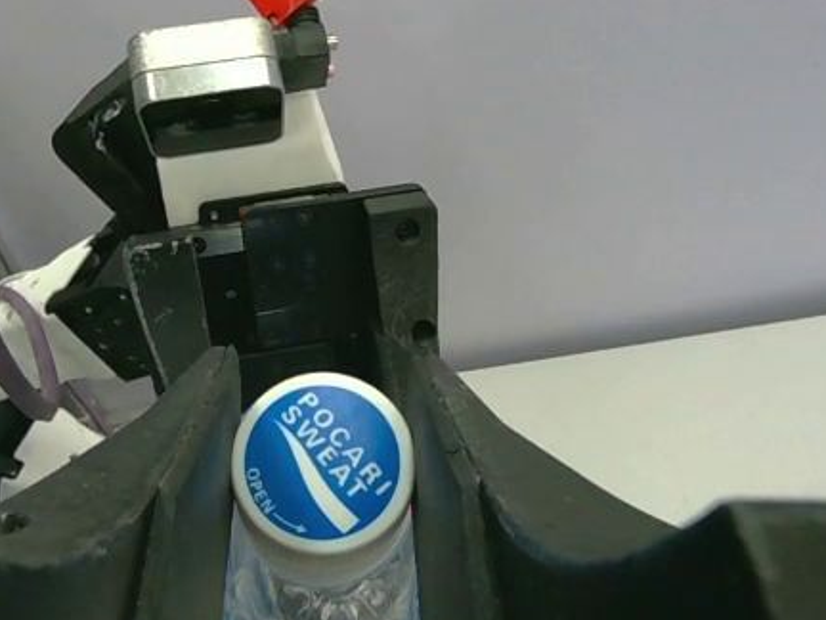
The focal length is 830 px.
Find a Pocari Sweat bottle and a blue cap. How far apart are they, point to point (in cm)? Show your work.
Pocari Sweat bottle: at (320, 599), depth: about 14.1 cm
Blue cap: at (320, 442), depth: about 13.1 cm
Offset across the image: about 2.9 cm
Depth offset = 14.1 - 13.1 = 1.0 cm
Total distance = sqrt(offset across the image^2 + depth offset^2) = sqrt(2.9^2 + 1.0^2) = 3.1 cm
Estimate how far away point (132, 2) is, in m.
0.606
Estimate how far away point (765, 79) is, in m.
0.669
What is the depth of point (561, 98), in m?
0.670
